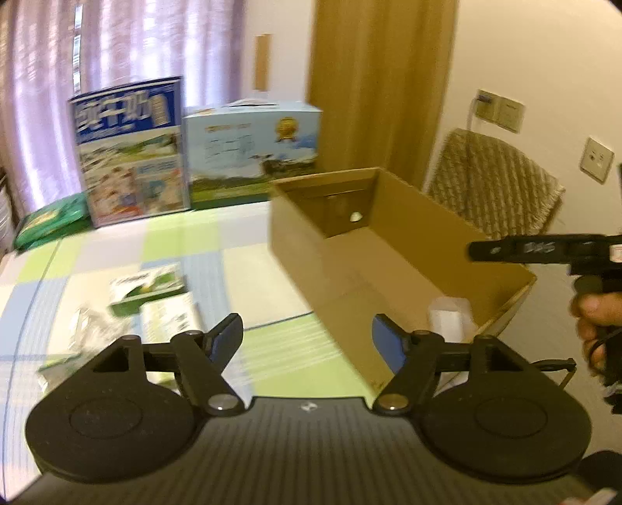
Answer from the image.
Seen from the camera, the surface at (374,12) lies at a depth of 56 cm.
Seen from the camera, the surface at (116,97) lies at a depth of 37 cm.
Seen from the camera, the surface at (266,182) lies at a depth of 60 cm.
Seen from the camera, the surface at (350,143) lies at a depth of 79 cm.
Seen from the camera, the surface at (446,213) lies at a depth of 40 cm.
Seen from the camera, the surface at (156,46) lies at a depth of 97 cm.
